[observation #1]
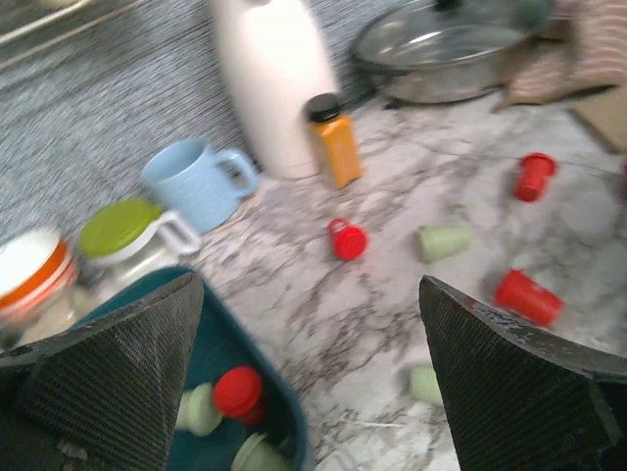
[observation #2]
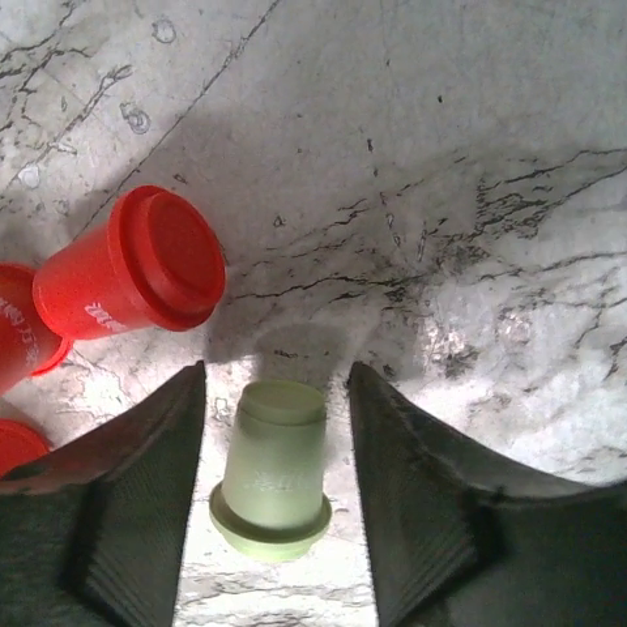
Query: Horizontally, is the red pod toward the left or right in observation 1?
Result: right
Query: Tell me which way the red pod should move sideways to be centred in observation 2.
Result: right
